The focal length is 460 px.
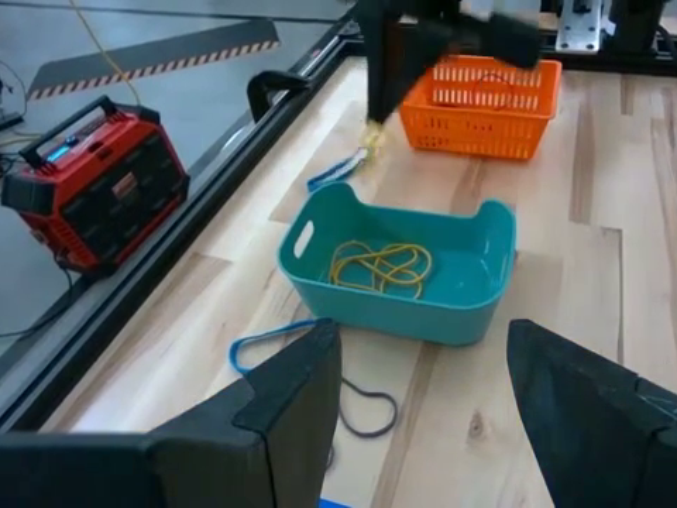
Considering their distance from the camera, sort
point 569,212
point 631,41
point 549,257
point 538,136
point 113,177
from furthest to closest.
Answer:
point 113,177
point 631,41
point 538,136
point 569,212
point 549,257

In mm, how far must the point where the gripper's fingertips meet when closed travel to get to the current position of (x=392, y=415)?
197

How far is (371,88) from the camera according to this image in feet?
1.119

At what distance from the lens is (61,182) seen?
1405 mm

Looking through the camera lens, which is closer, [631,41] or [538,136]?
[538,136]

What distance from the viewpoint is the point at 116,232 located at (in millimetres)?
1619

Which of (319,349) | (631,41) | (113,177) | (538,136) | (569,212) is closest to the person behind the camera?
(319,349)

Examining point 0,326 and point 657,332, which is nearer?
point 657,332

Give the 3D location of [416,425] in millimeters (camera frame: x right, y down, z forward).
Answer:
(49, 107, 279)

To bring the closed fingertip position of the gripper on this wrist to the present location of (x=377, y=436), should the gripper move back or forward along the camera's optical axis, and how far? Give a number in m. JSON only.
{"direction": "forward", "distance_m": 0.171}

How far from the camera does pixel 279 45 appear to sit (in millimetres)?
2880

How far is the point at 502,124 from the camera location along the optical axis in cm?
41.2

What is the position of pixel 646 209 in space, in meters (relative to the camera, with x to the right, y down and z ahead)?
(0.266, -0.038, 0.368)

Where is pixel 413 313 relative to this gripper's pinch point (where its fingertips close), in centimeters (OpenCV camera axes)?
(2.6, 1.7, 17.5)

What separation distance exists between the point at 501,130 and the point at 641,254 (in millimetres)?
165

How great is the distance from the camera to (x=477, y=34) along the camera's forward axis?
28.9 centimetres

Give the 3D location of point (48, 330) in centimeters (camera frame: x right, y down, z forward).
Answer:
(-91.0, 24.4, 153.0)

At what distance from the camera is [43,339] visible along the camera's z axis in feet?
4.957

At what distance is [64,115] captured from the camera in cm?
258.0

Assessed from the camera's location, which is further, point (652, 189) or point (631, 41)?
point (631, 41)

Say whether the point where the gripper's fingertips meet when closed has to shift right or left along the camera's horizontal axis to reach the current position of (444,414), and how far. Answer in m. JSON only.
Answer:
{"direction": "right", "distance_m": 0.046}

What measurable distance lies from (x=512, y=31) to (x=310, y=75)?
36.0 centimetres

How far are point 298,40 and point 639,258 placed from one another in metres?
2.934

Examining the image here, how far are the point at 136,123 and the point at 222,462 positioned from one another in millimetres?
1722

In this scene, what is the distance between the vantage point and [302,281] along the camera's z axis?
29.6 centimetres

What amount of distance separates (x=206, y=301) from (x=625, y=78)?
0.528 meters

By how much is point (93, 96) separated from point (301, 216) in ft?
9.266
